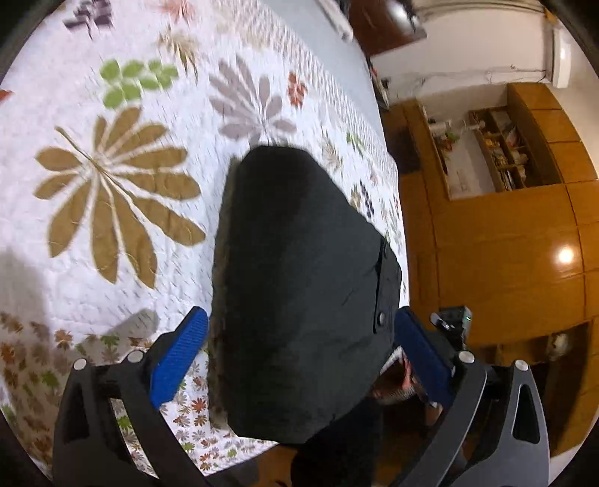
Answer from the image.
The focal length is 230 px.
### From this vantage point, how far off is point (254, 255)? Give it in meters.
0.172 meters

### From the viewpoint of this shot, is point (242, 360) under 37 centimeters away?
yes

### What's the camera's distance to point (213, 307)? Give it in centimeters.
17.8 centimeters

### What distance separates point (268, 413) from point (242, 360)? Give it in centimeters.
4.6 centimeters

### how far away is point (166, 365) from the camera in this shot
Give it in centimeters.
7.0 centimeters

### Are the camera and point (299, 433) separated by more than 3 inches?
yes

